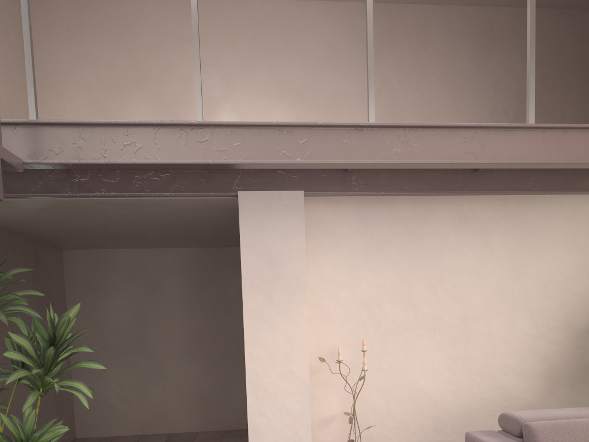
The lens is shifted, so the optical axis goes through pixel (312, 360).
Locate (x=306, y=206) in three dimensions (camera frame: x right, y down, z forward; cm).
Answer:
(-3, -100, 337)

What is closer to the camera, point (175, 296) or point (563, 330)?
point (563, 330)

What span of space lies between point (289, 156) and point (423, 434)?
2.01 m

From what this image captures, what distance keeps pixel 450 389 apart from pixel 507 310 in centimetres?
67

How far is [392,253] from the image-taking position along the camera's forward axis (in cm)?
346

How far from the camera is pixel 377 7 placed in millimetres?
5070

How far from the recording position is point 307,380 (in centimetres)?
328

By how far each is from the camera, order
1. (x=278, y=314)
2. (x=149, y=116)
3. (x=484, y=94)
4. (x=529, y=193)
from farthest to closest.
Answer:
(x=484, y=94), (x=149, y=116), (x=529, y=193), (x=278, y=314)

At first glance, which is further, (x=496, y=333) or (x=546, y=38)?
(x=546, y=38)

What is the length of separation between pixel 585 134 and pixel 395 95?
9.24ft

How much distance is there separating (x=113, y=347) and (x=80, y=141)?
3.41 meters

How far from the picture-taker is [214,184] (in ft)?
10.8

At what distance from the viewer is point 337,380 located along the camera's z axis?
3493mm

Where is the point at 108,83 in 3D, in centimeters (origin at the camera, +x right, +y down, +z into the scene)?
(-190, -258, 486)

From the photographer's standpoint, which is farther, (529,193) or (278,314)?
(529,193)

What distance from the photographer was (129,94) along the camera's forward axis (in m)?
4.89

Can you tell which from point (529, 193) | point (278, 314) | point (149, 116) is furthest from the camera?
point (149, 116)

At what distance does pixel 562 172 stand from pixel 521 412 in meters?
1.77

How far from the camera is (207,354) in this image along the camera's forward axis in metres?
5.76

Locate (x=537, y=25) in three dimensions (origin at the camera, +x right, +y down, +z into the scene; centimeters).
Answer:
(227, -337, 526)

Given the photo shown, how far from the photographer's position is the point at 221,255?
18.7 feet

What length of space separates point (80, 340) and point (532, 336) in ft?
14.7

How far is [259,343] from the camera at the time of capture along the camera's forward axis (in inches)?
127
